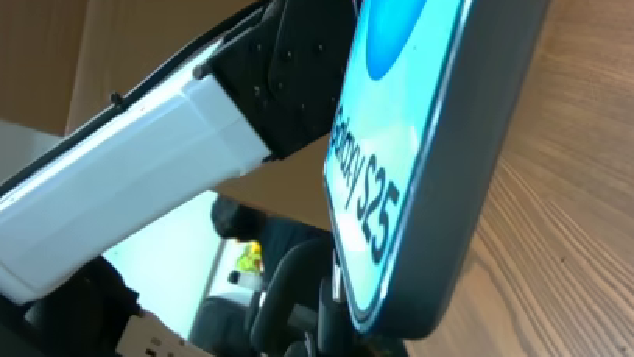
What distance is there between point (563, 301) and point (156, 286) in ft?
10.000

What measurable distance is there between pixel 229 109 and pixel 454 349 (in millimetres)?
465

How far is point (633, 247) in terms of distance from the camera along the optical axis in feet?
1.228

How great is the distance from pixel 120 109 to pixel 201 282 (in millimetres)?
3051

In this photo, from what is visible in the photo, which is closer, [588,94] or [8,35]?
[588,94]

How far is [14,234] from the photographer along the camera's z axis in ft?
0.915

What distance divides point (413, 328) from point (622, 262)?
0.406 metres

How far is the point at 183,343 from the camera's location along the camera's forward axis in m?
0.379

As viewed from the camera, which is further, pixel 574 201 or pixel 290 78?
pixel 574 201

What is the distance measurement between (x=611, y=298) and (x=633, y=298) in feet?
0.072

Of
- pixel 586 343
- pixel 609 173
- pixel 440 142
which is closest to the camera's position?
pixel 440 142

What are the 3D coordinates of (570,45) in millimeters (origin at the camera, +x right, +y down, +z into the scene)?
(278, -145, 540)

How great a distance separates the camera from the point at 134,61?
885 millimetres

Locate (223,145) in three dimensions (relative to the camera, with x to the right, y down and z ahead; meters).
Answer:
(-0.044, -0.016, 0.241)

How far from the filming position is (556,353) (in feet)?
1.376

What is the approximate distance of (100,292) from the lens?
35.9 cm

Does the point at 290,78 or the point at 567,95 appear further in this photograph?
the point at 567,95

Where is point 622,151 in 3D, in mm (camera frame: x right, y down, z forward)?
(260, -23, 418)

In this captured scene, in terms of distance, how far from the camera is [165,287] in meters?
3.180

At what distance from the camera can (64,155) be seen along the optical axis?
0.897 ft

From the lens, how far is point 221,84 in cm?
22.8

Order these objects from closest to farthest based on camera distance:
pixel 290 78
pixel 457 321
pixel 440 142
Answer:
pixel 440 142
pixel 290 78
pixel 457 321

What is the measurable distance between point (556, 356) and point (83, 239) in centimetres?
37.8
